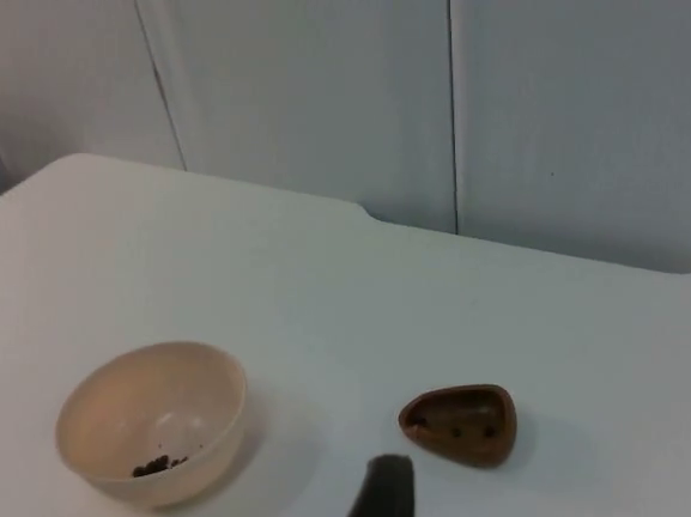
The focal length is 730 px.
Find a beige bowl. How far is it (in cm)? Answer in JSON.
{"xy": [126, 396], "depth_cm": 62.0}
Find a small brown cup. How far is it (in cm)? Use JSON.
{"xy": [461, 424], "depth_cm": 59.2}
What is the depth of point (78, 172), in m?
1.055
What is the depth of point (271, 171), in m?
0.949
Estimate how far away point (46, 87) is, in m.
1.029
